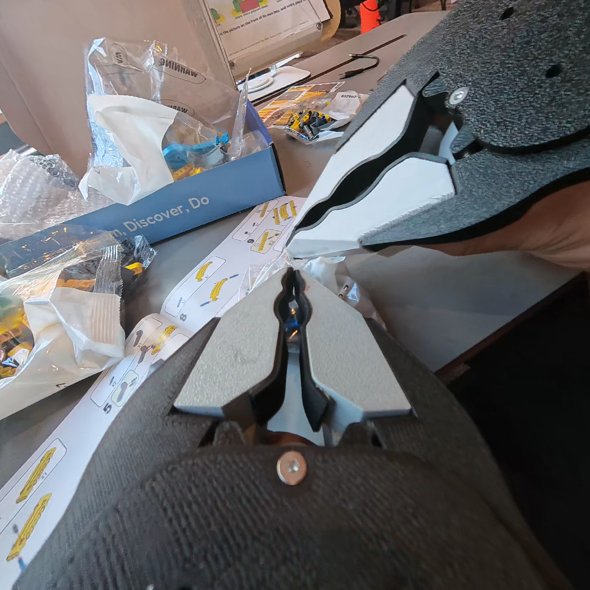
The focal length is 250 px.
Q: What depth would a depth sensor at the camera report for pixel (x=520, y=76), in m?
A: ~0.076 metres
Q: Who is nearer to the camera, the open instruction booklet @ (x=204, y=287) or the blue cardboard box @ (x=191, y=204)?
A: the open instruction booklet
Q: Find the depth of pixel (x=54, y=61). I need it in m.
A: ~0.361 metres
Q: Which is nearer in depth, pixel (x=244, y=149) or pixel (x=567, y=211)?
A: pixel (x=567, y=211)
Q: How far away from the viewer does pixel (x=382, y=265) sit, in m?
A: ~0.198 metres
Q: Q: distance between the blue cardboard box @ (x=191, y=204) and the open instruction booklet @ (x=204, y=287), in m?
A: ~0.108 metres
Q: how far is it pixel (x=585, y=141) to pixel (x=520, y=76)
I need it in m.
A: ~0.029 metres
